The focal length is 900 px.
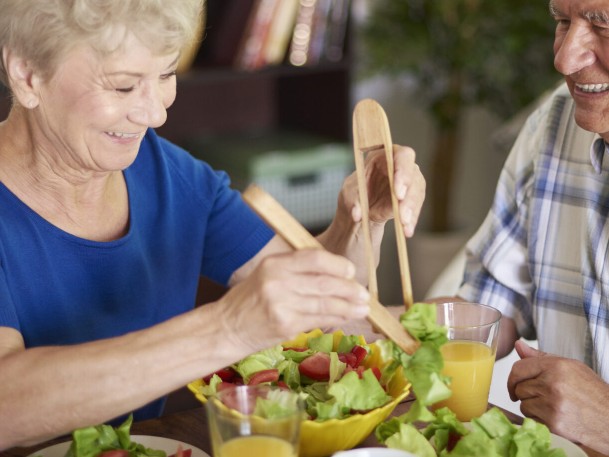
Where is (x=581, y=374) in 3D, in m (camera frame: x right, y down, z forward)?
(0.39, 0.21, 1.28)

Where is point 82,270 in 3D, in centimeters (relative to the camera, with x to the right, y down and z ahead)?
(-35, 7, 144)

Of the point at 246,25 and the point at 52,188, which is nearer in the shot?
the point at 52,188

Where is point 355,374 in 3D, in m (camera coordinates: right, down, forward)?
(0.06, 0.18, 1.10)

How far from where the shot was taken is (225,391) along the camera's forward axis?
970 millimetres

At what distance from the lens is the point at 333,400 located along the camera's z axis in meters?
1.10

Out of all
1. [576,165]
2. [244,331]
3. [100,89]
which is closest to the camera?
[244,331]

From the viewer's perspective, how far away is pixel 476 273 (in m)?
1.71

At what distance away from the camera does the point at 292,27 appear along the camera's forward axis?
3213mm

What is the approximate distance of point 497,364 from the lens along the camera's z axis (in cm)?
196

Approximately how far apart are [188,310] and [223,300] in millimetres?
630

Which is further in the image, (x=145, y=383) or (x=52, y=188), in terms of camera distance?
(x=52, y=188)

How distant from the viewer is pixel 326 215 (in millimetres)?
3315

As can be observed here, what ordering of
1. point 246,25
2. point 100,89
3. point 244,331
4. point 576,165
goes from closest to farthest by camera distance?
1. point 244,331
2. point 100,89
3. point 576,165
4. point 246,25

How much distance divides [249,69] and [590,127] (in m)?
1.87

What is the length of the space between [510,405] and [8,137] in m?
1.13

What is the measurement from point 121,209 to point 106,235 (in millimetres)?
65

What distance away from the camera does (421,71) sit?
3542 mm

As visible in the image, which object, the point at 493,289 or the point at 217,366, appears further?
the point at 493,289

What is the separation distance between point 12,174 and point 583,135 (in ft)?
3.21

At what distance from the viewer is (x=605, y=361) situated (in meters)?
1.51

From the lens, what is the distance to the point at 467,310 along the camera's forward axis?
1.21 meters

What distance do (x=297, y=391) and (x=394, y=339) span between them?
19 cm
